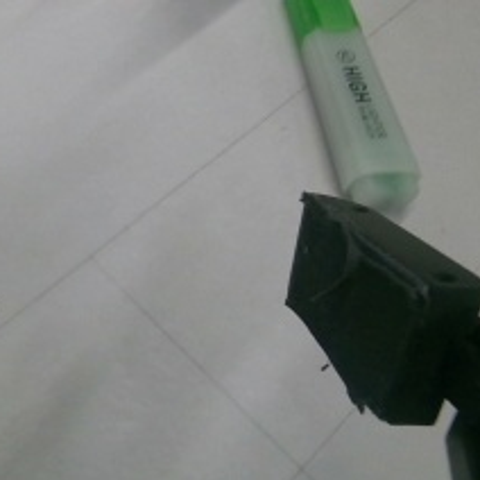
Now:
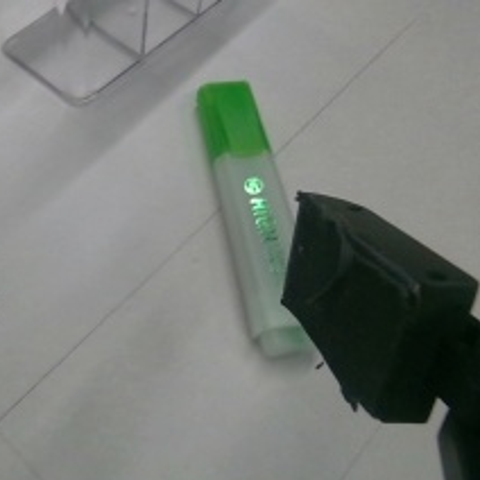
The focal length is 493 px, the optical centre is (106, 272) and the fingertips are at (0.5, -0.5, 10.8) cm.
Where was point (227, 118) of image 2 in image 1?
out of view
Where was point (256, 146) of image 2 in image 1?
[347, 22]
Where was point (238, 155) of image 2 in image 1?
[330, 30]
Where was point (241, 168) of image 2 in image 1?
[332, 43]
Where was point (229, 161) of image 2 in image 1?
[320, 37]
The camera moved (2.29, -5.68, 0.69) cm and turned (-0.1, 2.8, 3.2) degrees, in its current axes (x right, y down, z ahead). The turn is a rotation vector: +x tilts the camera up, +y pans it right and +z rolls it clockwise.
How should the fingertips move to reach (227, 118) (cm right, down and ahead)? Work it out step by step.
Match in image 1: out of view, so can't triangulate
Depth ≈ 20.3 cm
Right of the camera = (x - centre x) * depth / focal length = (227 - 106) * 20.3 / 493 = 5.0 cm
Down from the camera = (y - centre y) * depth / focal length = (118 - 272) * 20.3 / 493 = -6.3 cm
From the fingertips = (right, down, depth) - fingertips = (5.0, -6.3, 20.3) - (0.5, -0.5, 10.8) = (4.5, -5.8, 9.5) cm
Between the fingers? no
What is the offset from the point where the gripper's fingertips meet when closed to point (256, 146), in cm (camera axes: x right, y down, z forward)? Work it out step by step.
Match in image 1: (347, 22)
Lens distortion: small
Corrected for the turn = (347, 22) rotated by (0.1, -2.8, -3.2) degrees = (304, 14)
Shift in y = 14 - 146 = -132 px
Pixels from centre = 14 - 272 = -258 px
Depth = (focal length * move down - pixels from centre * move ahead) / shift = (493 * (-5.68) - (-258) * 0.69) / (-132) = (-2800.24 - (-178.02)) / (-132) = -2622.22 / (-132) = 19.9 cm
Right of the camera = (x - centre x) * depth / focal length = (256 - 106) * 19.9 / 493 = 6.1 cm
Down from the camera = (y - centre y) * depth / focal length = (146 - 272) * 19.9 / 493 = -5.1 cm
From the fingertips = (right, down, depth) - fingertips = (6.1, -5.1, 19.9) - (0.5, -0.5, 10.8) = (5.6, -4.6, 9.1) cm
Between the fingers? no
